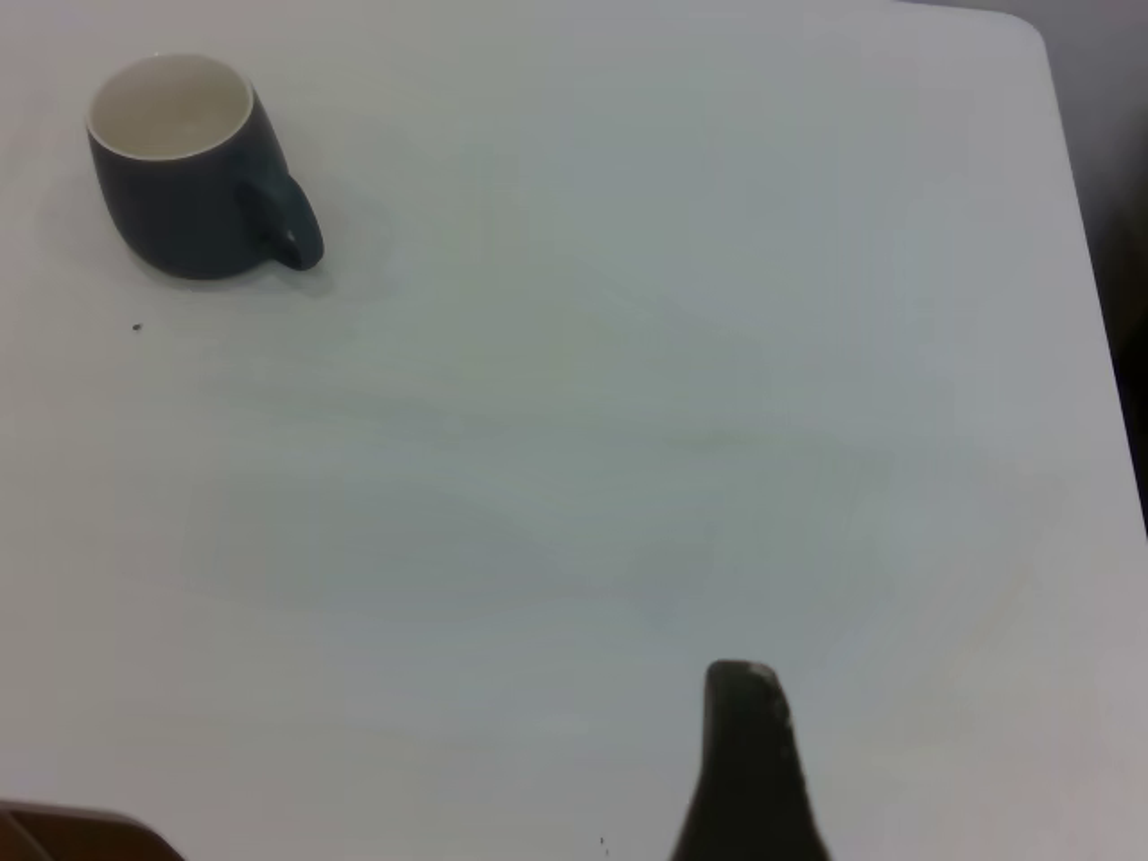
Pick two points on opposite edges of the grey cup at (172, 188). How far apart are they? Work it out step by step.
True size ≈ 9.4 cm
Opposite edges: (111, 218), (276, 139)
Size in pixels = sqrt((276 - 111)^2 + (218 - 139)^2) = 183 px
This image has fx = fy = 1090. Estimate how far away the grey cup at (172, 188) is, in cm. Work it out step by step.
Distance = focal length * true size / size in pixels = 1090 * 9.4 / 183 = 56.0 cm
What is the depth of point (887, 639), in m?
0.502
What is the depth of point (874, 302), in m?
0.605
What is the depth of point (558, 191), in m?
0.643
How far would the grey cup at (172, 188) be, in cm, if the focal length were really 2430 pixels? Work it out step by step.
Distance = focal length * true size / size in pixels = 2430 * 9.4 / 183 = 124.8 cm
